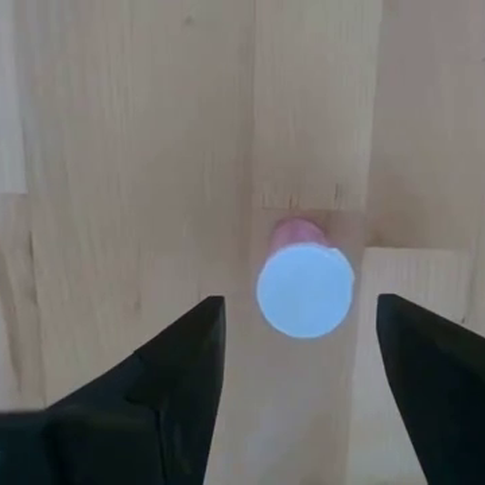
[request] tool tip to the bottle cap at x=305, y=291, distance please
(in centimeters) Leave out the unit.
[reply] 1.3
